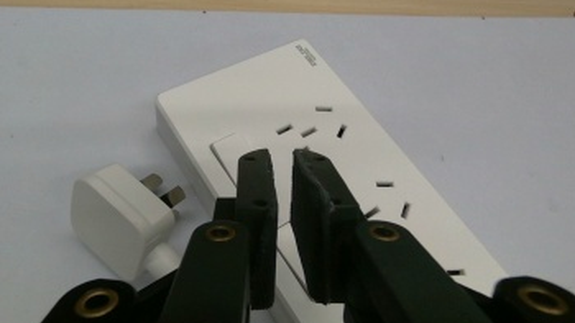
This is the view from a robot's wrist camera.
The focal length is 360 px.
(1) If a zoomed-in crop is centered on the white plug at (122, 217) and I want it on the power strip instead, which way do I slide the crop, left or right? Format: JSON
Solution: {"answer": "right"}
(2) Looking from the bottom of the picture upward, is the white plug seen earlier than the power strip? Format: JSON
Solution: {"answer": "yes"}
(3) To shift the view from the power strip toward the white plug, should the camera pan right or left? Format: JSON
Solution: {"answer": "left"}
(4) Scanning the photo bottom row first and moving up, which gets encountered later, the power strip or the white plug? Format: JSON
Solution: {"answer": "the power strip"}
